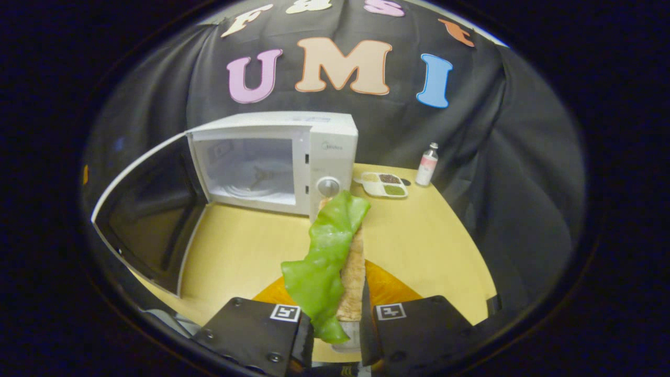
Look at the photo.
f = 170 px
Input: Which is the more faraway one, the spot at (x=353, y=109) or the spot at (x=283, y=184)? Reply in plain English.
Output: The spot at (x=353, y=109), it's more distant.
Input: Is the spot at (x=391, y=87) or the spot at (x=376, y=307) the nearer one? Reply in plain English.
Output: Looks like the spot at (x=376, y=307).
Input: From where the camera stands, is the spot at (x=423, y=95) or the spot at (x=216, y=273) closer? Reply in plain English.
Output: The spot at (x=216, y=273) is closest.
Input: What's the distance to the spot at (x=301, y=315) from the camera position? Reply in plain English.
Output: Its depth is about 6.2 centimeters.
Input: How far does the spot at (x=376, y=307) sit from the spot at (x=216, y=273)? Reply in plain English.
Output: It comes to 33.7 centimeters.
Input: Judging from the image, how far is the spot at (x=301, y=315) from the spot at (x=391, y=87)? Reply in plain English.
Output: It's about 72.4 centimeters.
